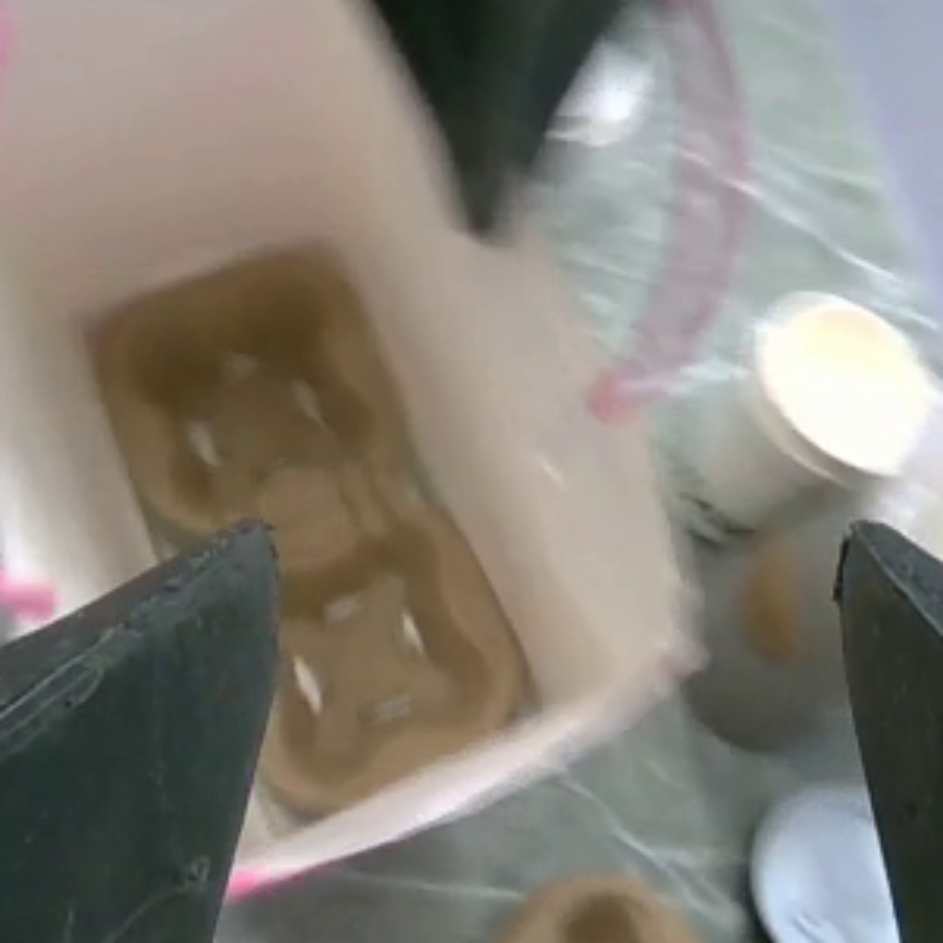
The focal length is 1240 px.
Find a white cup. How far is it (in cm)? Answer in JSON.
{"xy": [834, 396], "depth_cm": 55.8}
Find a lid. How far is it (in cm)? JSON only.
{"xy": [819, 872], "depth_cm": 58.6}
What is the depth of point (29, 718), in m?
0.086
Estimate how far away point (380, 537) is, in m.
0.467
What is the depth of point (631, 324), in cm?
67.9
